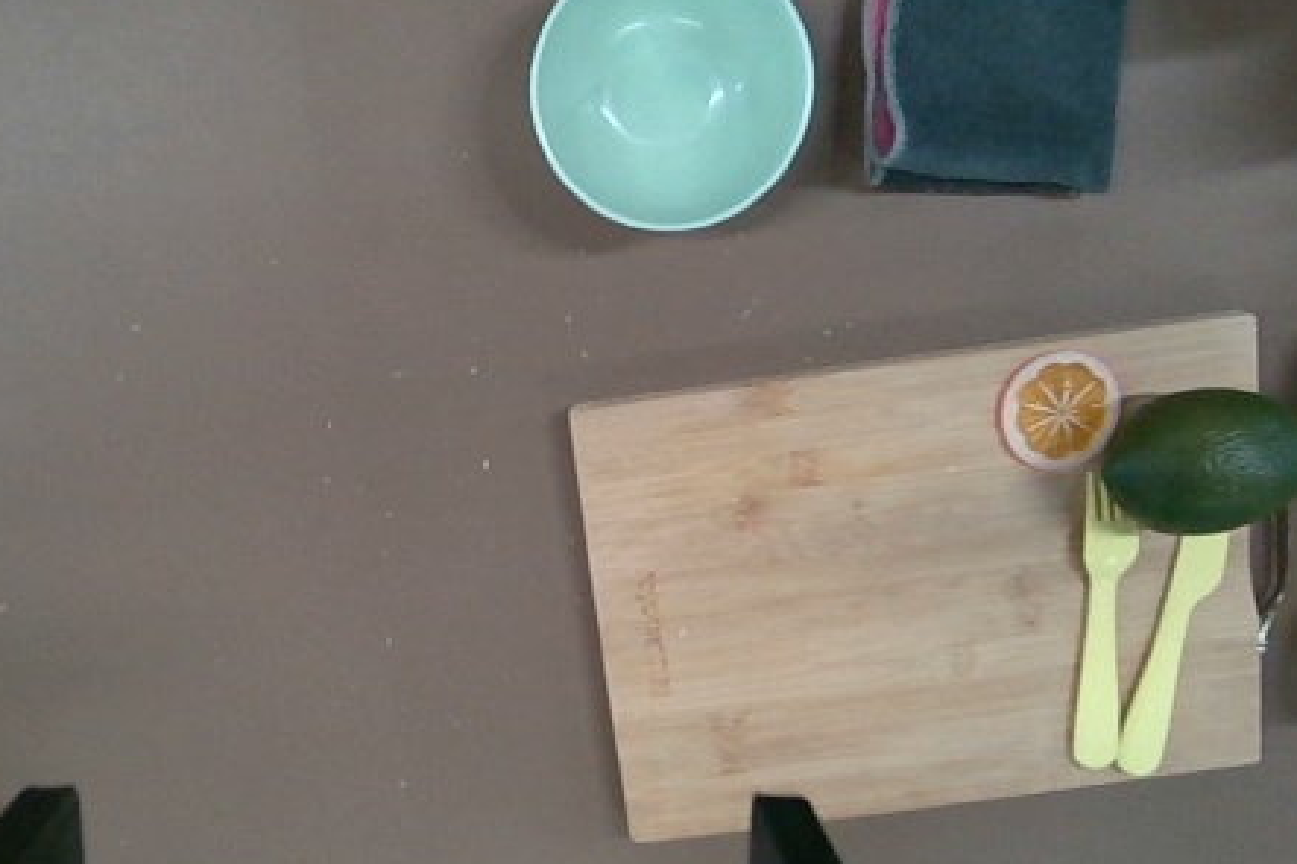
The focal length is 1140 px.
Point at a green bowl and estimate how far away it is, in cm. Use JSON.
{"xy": [674, 83], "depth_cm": 51.4}
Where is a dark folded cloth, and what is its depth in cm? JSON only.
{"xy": [999, 24], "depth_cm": 49.9}
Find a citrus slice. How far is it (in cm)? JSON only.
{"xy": [1058, 408], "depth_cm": 53.4}
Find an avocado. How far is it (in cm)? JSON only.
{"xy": [1210, 458], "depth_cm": 48.3}
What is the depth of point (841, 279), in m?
0.54
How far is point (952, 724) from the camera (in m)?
0.58
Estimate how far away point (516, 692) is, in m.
0.59
